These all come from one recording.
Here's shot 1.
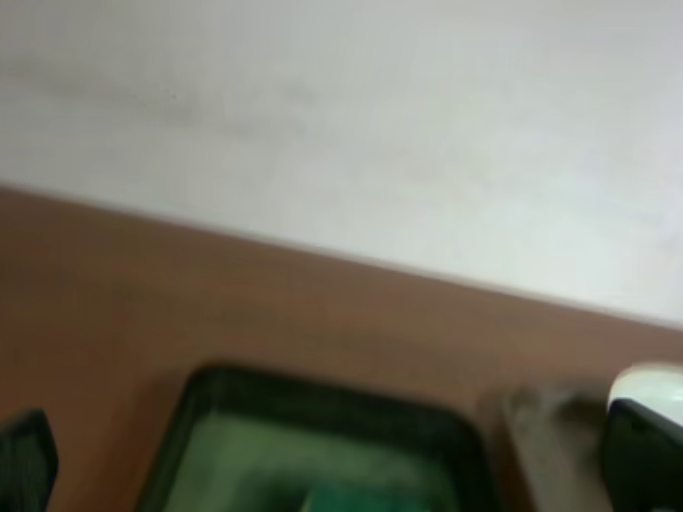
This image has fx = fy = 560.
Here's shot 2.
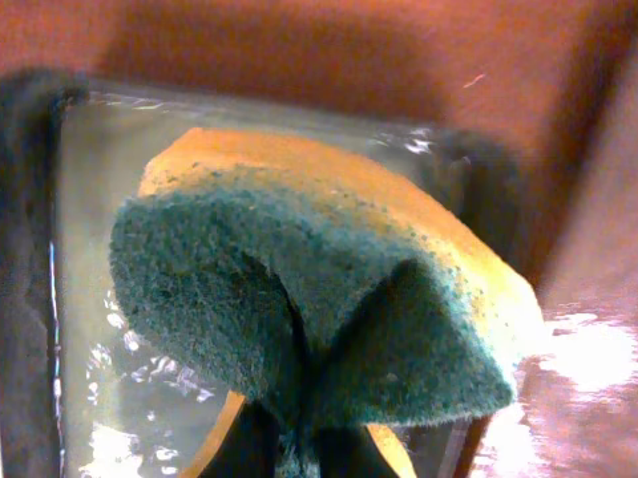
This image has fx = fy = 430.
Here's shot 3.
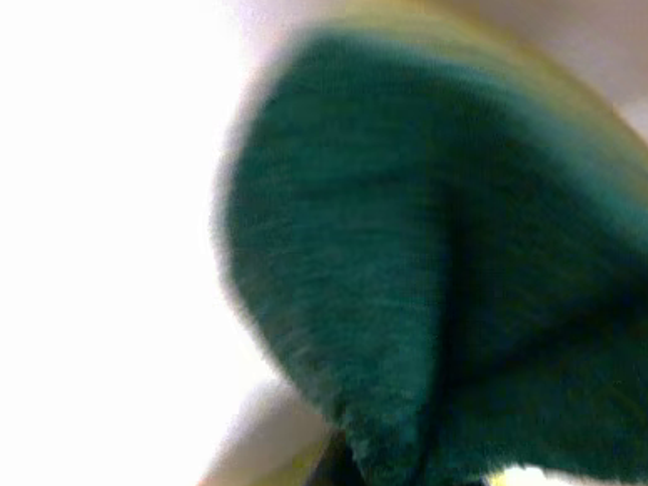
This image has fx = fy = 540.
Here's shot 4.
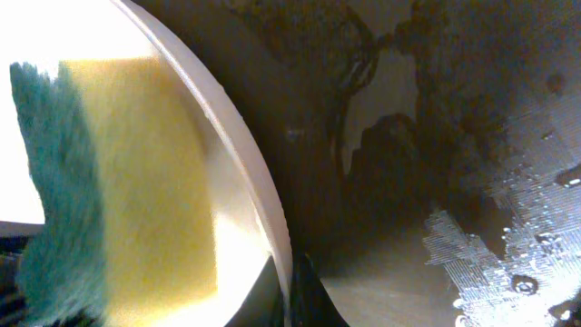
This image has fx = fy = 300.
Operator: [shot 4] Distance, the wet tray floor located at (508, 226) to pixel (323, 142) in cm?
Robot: 4.8
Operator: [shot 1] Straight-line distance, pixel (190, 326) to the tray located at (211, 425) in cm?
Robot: 11.7
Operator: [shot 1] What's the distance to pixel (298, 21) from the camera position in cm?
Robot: 54.9
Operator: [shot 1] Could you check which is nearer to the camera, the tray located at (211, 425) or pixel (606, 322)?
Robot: tray located at (211, 425)
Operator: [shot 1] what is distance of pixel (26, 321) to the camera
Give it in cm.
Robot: 41.6
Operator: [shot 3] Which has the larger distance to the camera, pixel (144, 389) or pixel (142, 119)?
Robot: pixel (144, 389)
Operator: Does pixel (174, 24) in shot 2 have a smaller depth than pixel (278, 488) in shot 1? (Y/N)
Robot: Y
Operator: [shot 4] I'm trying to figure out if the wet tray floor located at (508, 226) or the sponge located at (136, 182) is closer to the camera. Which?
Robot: wet tray floor
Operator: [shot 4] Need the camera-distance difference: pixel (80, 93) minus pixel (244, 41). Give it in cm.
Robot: 4.0
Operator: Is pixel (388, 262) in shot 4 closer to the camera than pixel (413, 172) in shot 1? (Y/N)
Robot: Y
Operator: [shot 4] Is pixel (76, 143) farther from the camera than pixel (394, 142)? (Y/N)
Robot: Y
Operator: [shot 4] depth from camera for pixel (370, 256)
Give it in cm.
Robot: 8.6
